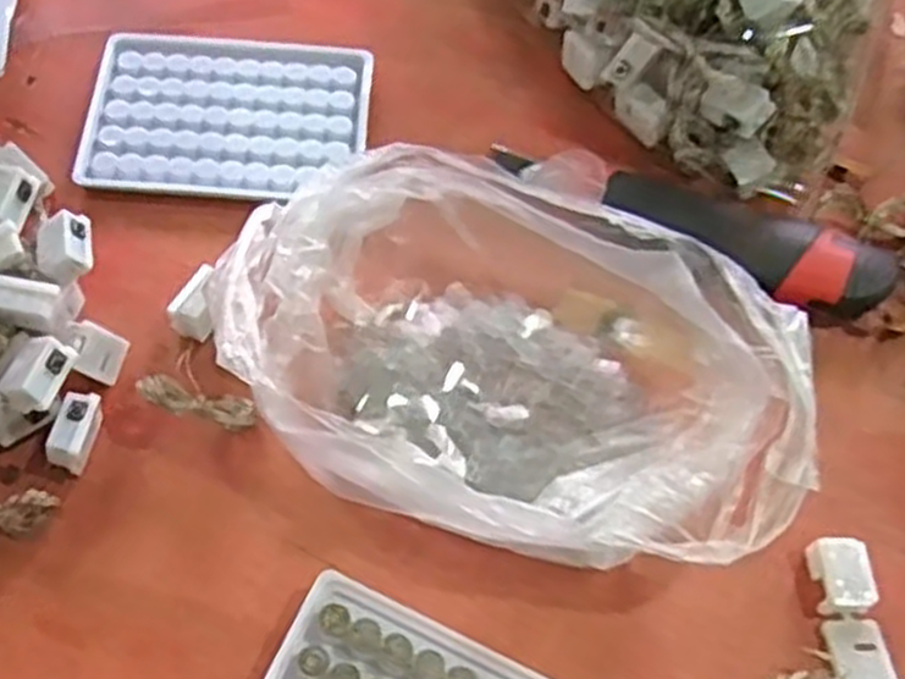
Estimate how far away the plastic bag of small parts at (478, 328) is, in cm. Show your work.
Endpoints: (216, 336), (814, 379)
Physical span ≈ 22.6 cm
Span in the image = √((814 − 216)² + (379 − 336)²) = 600 px
Focal length ≈ 980 px
Distance from the camera = focal length × physical span ÷ span in the image = 980 × 22.6 ÷ 600 = 36.9 cm
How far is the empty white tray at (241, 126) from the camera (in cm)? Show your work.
Endpoints: (86, 113), (366, 132)
Physical span ≈ 13.4 cm
Span in the image = √((366 − 86)² + (132 − 113)²) = 281 px
Distance from the camera = focal length × physical span ÷ span in the image = 980 × 13.4 ÷ 281 = 46.7 cm
